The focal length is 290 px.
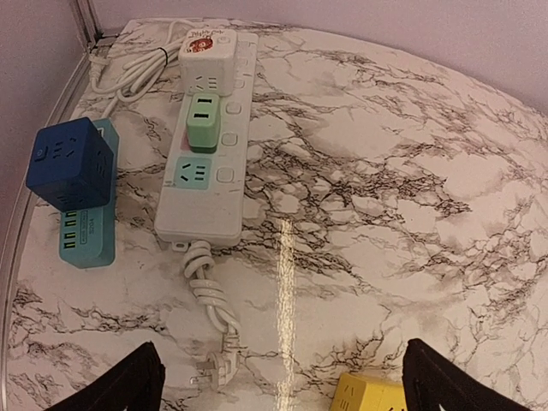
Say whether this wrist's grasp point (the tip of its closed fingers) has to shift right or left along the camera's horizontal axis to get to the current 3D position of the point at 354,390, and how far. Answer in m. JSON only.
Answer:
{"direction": "right", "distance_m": 0.060}

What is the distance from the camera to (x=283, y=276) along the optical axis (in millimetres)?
269

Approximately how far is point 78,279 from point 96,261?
0.038 metres

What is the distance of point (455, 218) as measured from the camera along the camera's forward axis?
326mm

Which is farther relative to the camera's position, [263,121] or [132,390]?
[263,121]

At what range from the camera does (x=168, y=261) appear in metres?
0.258

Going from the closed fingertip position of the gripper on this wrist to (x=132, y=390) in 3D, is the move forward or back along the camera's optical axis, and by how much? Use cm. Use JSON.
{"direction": "back", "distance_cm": 2.2}

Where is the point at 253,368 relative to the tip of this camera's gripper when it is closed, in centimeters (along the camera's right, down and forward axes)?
(-2.4, 8.7, 14.0)

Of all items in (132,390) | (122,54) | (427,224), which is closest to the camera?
(132,390)

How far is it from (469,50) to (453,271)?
1.474 ft

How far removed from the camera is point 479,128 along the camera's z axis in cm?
40.9

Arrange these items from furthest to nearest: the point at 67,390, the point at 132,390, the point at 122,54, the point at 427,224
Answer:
the point at 122,54, the point at 427,224, the point at 67,390, the point at 132,390

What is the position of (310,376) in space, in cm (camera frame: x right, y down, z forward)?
(2.8, 15.1, 23.6)

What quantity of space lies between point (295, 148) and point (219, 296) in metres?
0.186

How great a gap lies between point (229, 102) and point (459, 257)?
0.326m

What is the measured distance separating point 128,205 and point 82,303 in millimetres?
111

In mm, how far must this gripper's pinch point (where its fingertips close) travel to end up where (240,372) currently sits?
167

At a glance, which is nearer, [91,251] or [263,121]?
[91,251]

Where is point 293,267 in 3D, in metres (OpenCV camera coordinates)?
(0.013, 0.054, 0.274)

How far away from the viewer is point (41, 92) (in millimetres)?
312

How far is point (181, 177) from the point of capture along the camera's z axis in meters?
0.259

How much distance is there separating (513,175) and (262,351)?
0.480 metres

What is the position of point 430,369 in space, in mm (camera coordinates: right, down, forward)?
(46, 48, 71)

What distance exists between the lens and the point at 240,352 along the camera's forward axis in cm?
23.7

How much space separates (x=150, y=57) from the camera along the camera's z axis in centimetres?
31.0

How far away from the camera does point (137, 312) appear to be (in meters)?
0.235

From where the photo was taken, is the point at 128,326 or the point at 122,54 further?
the point at 122,54
